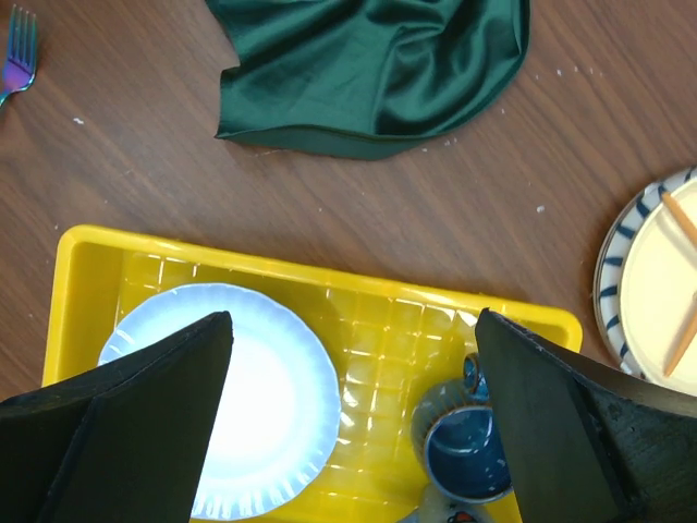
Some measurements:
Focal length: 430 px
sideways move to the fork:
Left: 262 mm.
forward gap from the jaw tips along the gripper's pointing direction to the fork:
252 mm.
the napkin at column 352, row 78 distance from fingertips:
256 mm.
